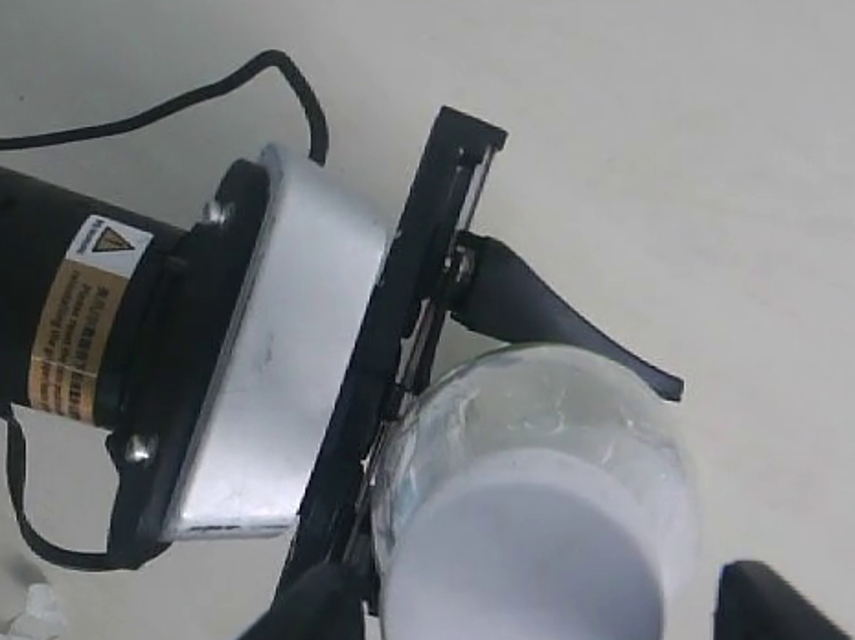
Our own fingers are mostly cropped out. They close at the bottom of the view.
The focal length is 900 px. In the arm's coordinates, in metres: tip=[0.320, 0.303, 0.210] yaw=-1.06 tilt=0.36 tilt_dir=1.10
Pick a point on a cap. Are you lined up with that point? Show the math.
Cap: at (526, 607)
Spot straight below the gripper: (548, 629)
Offset right in the picture ≈ -0.003 m
Offset up in the picture ≈ 0.003 m
Picture right, in the arm's axes = (cos(yaw), sin(yaw)) = (cos(-1.06), sin(-1.06)) = (0.489, -0.872)
Picture up, in the arm's axes = (-sin(yaw), cos(yaw)) = (0.872, 0.489)
Move = offset right · picture right + offset up · picture up = -0.003 · (0.489, -0.872) + 0.003 · (0.872, 0.489) = (0.001, 0.004) m
Goal = tip + move = (0.320, 0.303) + (0.001, 0.004) = (0.321, 0.307) m
Distance to move = √(0.001² + 0.004²) = 0.004 m
Lined up (within 0.02 m)? 0.004 < 0.02, so yes
